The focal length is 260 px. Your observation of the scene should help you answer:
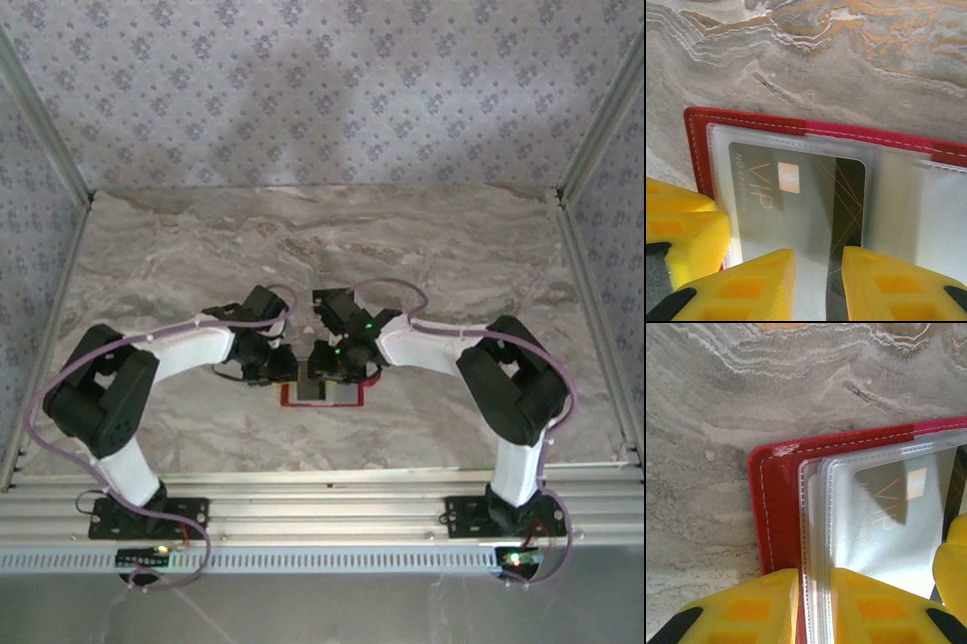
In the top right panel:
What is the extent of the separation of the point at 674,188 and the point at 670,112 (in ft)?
0.126

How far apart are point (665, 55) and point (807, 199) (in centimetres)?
9.3

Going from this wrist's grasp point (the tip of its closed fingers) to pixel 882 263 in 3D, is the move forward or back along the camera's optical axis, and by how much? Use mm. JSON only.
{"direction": "back", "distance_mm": 18}

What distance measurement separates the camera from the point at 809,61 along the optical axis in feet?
0.288

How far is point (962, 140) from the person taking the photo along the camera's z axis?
72 millimetres

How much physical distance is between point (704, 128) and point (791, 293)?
76 millimetres

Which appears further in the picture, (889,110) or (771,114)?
(771,114)

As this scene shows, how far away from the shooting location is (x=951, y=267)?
8.0cm

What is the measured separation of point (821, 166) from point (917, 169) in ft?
0.102

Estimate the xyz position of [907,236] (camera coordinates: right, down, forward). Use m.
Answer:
(0.033, 0.025, 0.083)

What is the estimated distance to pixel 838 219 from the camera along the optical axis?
9.2cm

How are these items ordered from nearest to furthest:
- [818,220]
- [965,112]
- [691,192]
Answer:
1. [965,112]
2. [818,220]
3. [691,192]

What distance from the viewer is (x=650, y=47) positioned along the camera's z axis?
0.407 ft

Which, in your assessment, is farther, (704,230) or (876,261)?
(704,230)

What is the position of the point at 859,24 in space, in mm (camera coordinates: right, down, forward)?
(16, -40, 77)

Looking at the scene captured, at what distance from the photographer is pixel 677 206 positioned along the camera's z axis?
0.371ft

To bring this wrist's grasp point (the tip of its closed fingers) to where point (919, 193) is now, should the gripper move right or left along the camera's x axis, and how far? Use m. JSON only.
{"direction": "right", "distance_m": 0.029}

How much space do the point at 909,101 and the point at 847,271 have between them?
5.7 cm

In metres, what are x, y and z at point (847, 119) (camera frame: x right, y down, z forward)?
(0.014, -0.014, 0.087)

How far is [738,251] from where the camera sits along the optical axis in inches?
4.88

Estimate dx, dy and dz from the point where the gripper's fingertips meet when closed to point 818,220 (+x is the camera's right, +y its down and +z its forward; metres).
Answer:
(-0.001, -0.014, 0.003)

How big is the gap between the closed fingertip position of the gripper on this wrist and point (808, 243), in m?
0.010

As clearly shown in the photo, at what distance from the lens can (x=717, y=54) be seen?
106 millimetres

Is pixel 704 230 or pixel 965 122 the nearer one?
pixel 965 122

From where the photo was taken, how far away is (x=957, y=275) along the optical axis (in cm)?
8.0

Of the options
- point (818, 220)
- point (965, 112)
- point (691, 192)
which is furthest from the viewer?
point (691, 192)

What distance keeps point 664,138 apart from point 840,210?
104 mm
